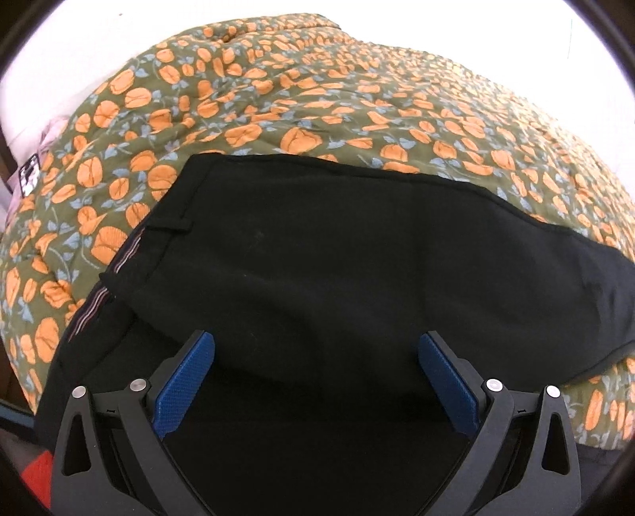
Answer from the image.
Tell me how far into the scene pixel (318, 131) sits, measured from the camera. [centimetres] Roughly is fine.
Roughly 28cm from the viewpoint.
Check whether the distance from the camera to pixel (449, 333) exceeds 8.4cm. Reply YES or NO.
YES
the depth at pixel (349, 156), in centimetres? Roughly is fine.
Estimated at 25cm.
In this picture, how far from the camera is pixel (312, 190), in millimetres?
Around 204mm.
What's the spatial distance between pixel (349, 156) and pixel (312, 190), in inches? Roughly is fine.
Around 3in.
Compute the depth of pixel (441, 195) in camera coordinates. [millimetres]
It's about 201mm away.
